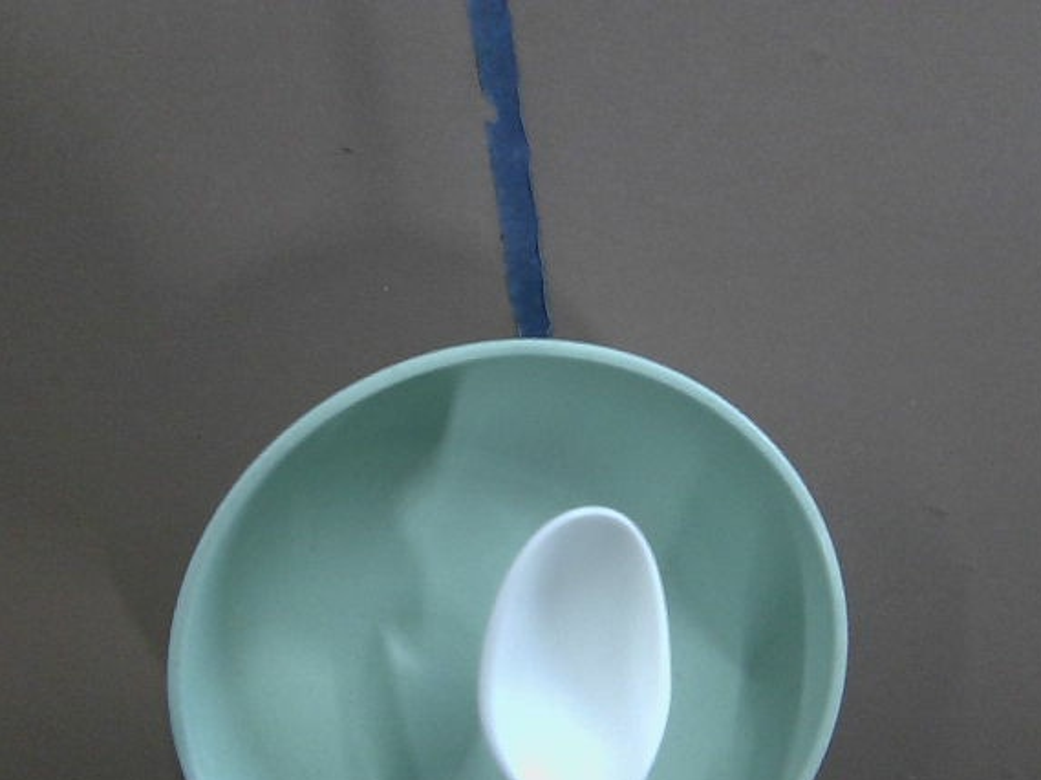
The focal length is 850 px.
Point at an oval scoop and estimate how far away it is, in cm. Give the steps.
Position in the image: (577, 698)
Opposite edges: (478, 693), (670, 693)
Size in pixels = 670 - 478 = 192 px
Physical size ≈ 3.6 cm
Distance = focal length * physical size / size in pixels = 850 * 3.6 / 192 = 15.9 cm
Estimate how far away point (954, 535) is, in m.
0.238
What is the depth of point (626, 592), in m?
0.159
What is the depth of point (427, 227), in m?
0.203
